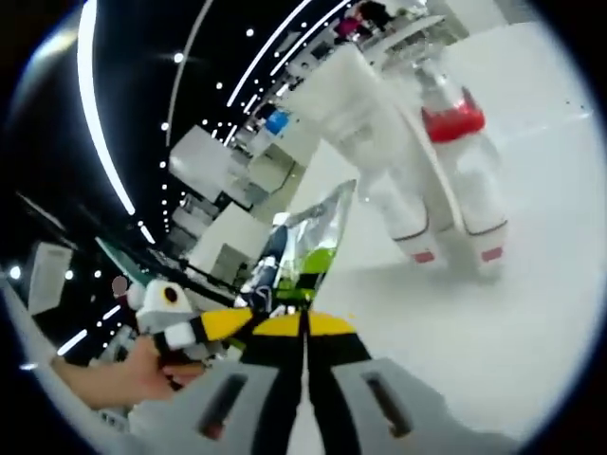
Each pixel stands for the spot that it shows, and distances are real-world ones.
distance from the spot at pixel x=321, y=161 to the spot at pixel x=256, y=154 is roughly ten feet
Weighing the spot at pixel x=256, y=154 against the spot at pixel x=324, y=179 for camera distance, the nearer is the spot at pixel x=324, y=179.
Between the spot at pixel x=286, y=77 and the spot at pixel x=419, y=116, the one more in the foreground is the spot at pixel x=419, y=116.
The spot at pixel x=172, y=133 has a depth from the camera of eleven feet.
